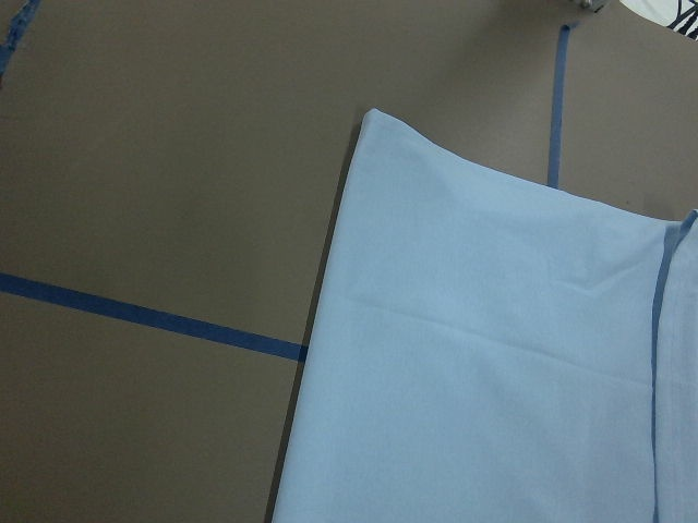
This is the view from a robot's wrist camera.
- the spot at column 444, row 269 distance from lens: 14 in
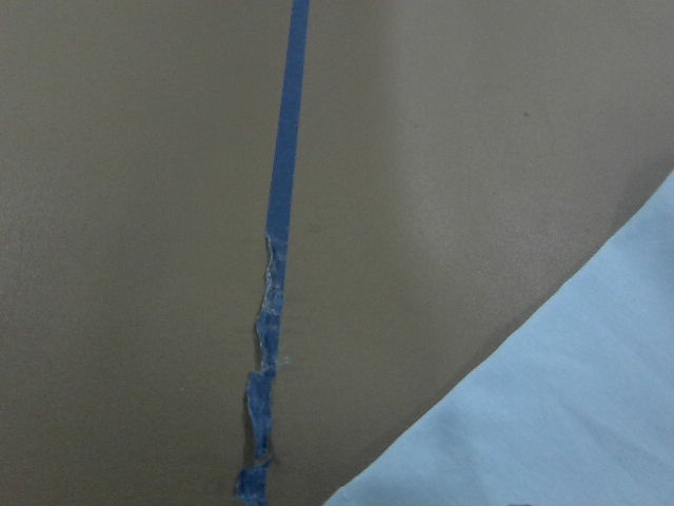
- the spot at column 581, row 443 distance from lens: 7 in
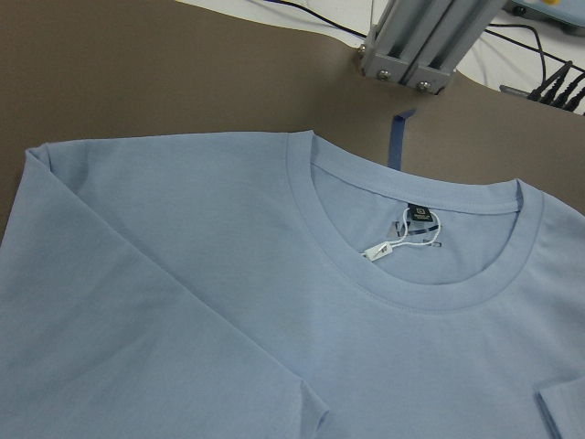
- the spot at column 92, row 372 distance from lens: 8 in
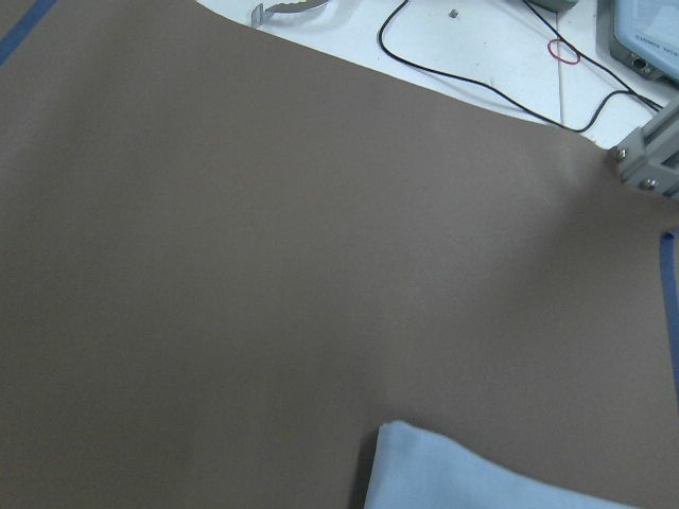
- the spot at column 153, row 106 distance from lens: 11 in
